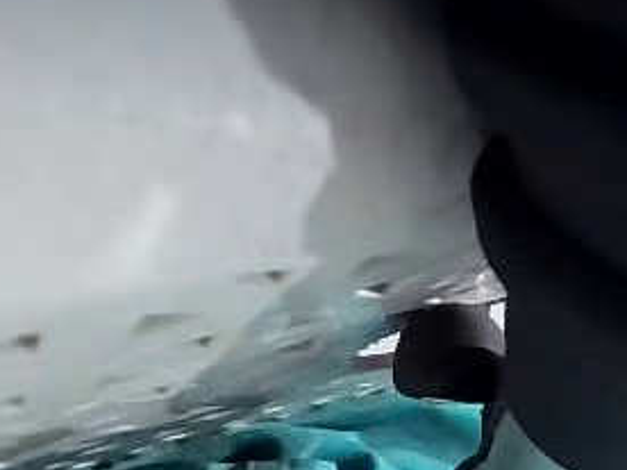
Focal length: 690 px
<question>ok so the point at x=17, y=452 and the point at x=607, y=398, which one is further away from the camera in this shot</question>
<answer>The point at x=17, y=452.</answer>
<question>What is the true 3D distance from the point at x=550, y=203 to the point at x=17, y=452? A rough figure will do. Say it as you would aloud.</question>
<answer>Three inches.</answer>
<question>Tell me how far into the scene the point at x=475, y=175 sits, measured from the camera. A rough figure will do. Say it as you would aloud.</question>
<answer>Three inches.</answer>
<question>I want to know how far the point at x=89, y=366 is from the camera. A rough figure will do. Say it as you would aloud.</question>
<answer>Three inches.</answer>
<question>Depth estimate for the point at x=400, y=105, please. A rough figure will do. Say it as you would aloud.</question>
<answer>Three inches.</answer>
